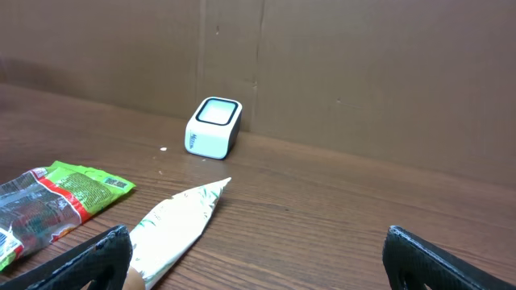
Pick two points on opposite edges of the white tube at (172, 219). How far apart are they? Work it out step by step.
True size: about 6.2 cm
Opposite edges: (157, 205), (195, 240)
Apparent size = sqrt((195 - 157)^2 + (240 - 205)^2) = 52 px
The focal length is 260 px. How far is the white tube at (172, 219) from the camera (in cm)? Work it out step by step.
Depth = focal length * true size / apparent size = 260 * 6.2 / 52 = 31.0 cm
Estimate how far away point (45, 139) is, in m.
0.51
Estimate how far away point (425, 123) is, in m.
0.56
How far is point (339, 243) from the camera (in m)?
0.35
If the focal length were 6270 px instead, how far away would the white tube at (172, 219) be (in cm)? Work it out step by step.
Depth = focal length * true size / apparent size = 6270 * 6.2 / 52 = 747.6 cm
